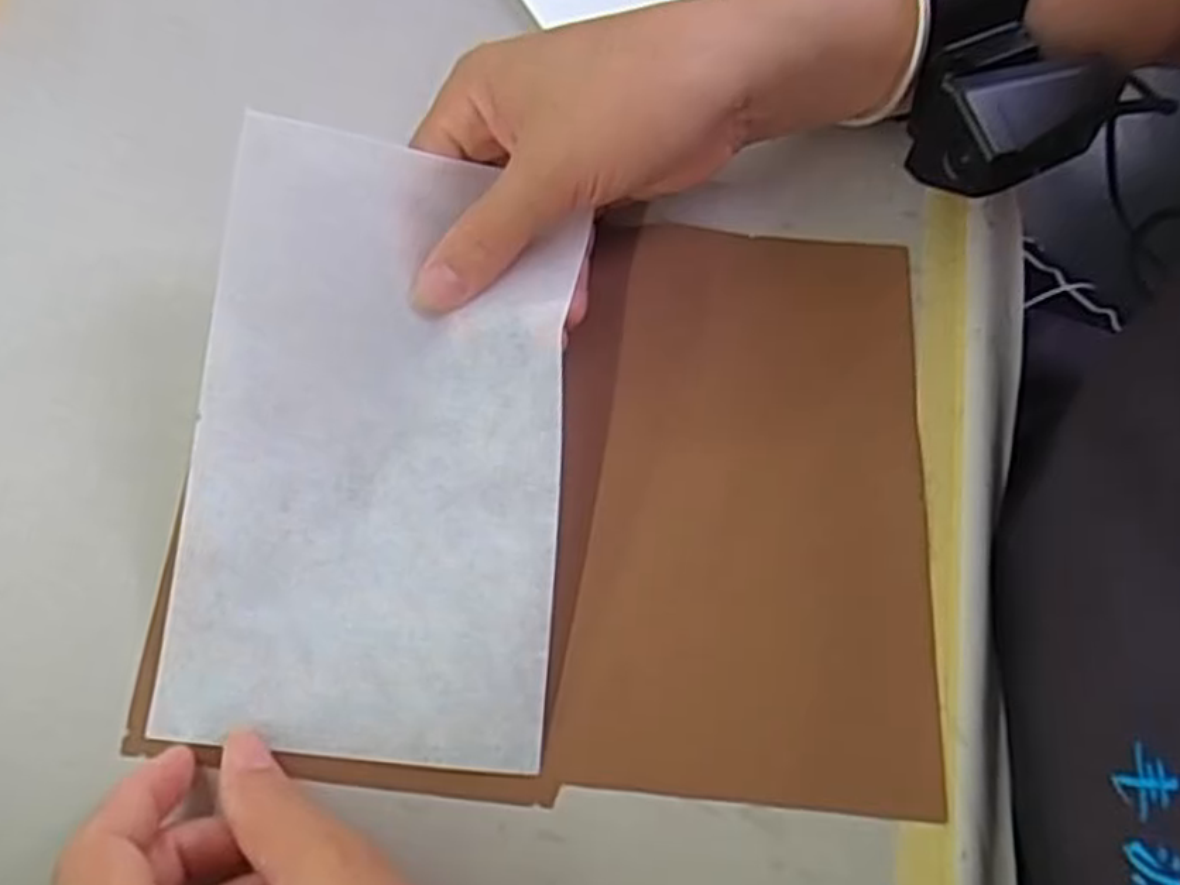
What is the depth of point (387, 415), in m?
0.269
